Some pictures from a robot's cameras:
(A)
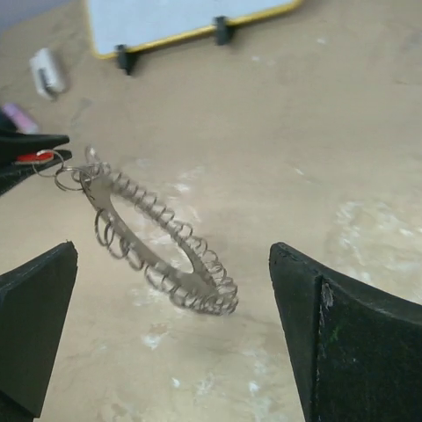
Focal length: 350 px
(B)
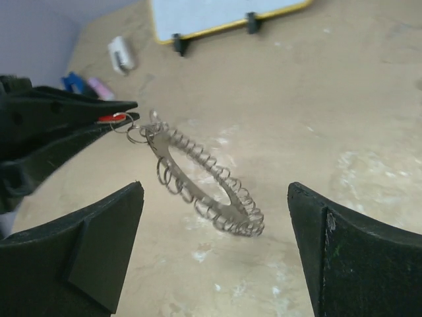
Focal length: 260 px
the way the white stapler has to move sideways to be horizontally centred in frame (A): right.
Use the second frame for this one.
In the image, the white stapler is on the left.
